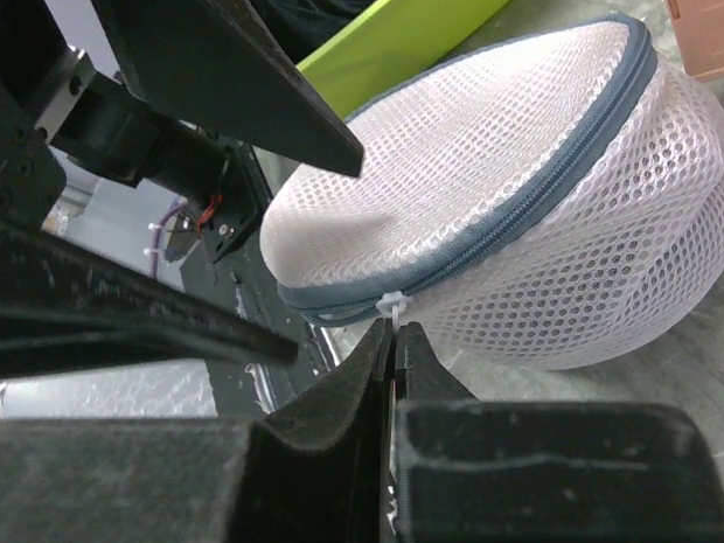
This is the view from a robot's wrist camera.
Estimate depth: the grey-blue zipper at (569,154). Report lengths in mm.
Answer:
Maybe 124 mm.
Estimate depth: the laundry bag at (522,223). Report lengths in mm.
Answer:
Maybe 128 mm.
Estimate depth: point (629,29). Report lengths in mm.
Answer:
Maybe 137 mm.
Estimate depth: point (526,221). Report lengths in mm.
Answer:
Maybe 128 mm.
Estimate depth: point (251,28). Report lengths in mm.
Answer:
Maybe 133 mm.
